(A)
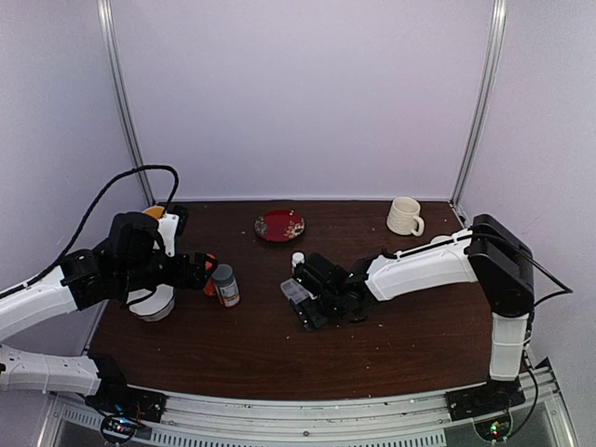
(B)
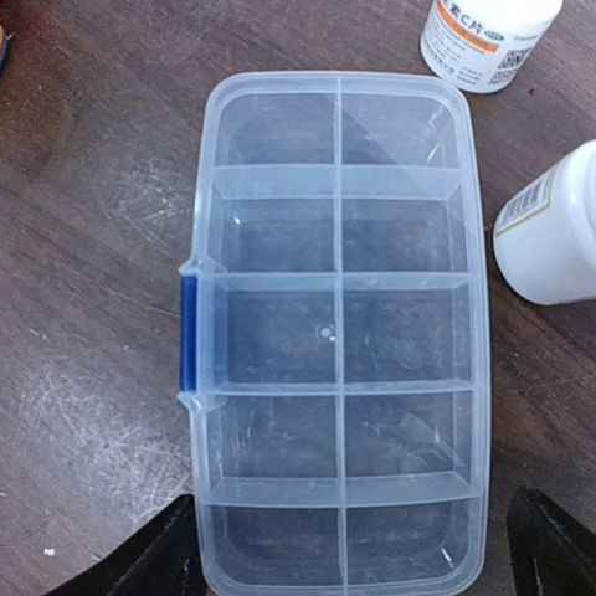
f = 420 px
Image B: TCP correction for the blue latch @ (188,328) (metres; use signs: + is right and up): (-0.04, +0.05)
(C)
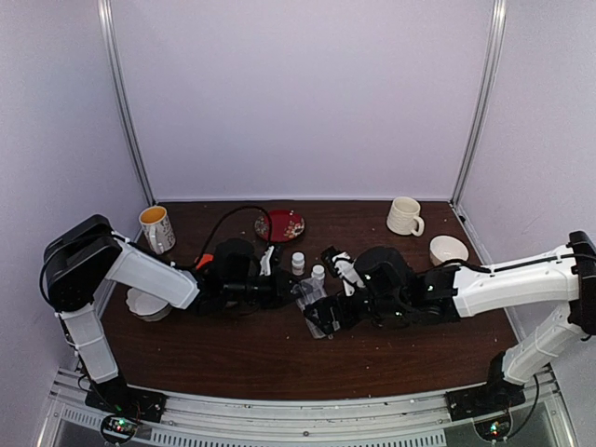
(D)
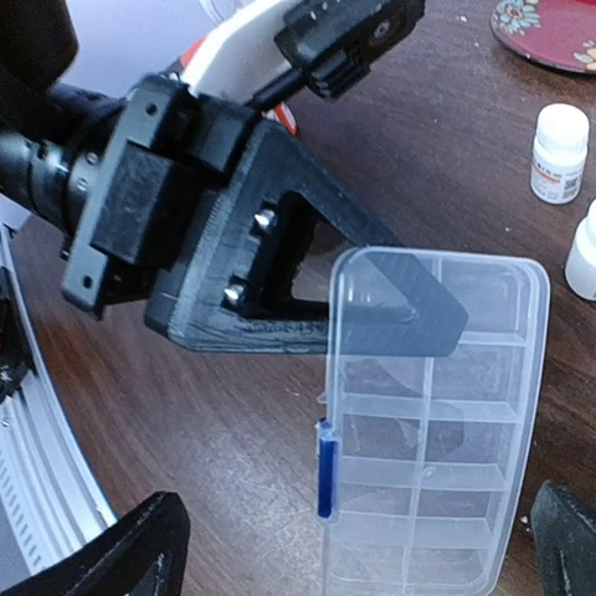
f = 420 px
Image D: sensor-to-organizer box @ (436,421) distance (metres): 0.11
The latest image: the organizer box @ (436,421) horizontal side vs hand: right
